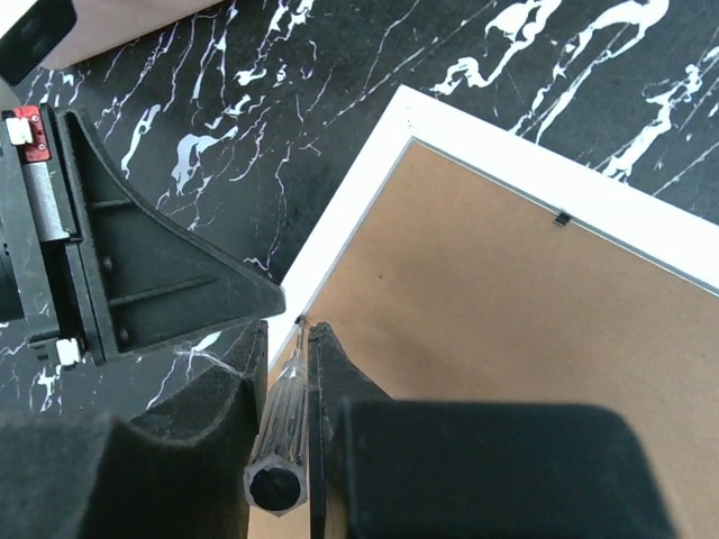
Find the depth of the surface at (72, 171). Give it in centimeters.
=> 16.9 centimeters
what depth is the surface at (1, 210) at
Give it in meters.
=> 0.156 meters
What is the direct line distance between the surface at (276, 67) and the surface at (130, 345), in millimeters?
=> 181 millimeters
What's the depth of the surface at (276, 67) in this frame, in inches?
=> 11.1 inches
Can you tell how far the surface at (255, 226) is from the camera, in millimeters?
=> 276 millimeters
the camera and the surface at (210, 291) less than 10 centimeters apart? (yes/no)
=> no
